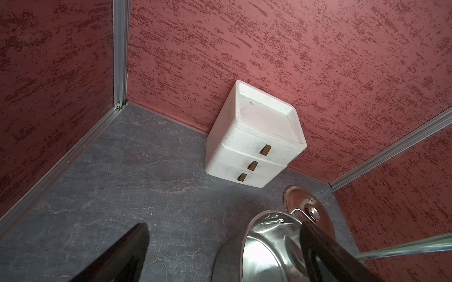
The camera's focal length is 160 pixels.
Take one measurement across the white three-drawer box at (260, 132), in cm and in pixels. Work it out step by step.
Actual size ≈ 33.6 cm
Edges: (237, 182), (277, 98)
Size in pixels = √((277 - 237)² + (182 - 98)²) = 93 px
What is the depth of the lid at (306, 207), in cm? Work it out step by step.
Actual size ≈ 25.4 cm
Edges: (283, 192), (332, 223)
Size in pixels = √((332 - 283)² + (223 - 192)²) = 58 px
Distance from the camera = focal length × actual size / size in pixels = 160 × 25.4 / 58 = 70.1 cm
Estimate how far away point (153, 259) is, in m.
0.38
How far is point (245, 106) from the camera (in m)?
0.54
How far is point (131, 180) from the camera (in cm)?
46.5
